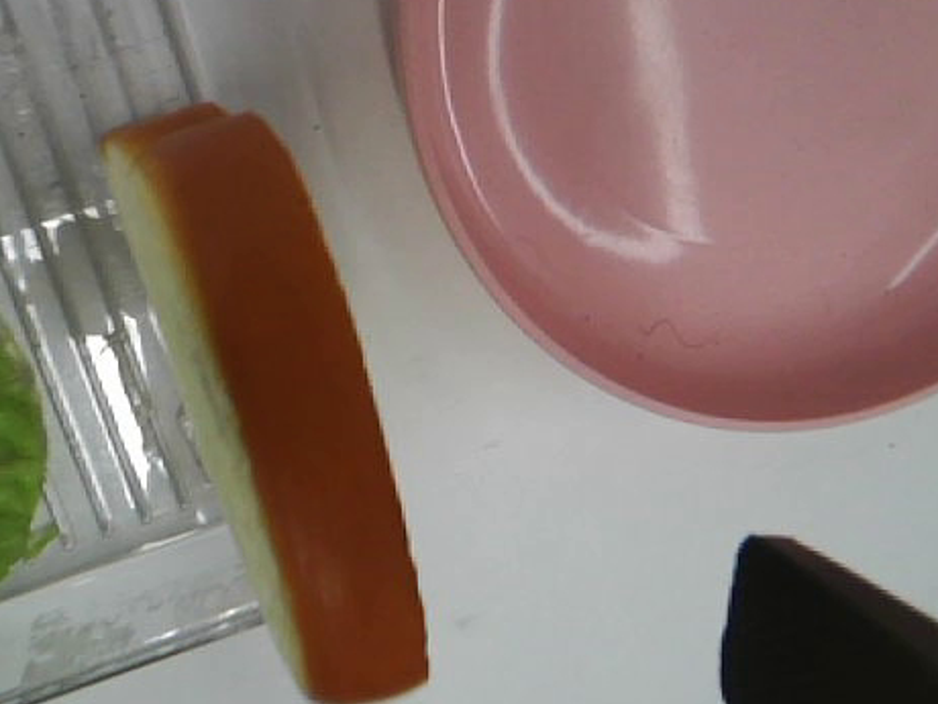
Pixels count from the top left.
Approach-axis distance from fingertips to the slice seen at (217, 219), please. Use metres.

0.035 m

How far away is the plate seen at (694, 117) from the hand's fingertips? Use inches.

8.1 in

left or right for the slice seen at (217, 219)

left

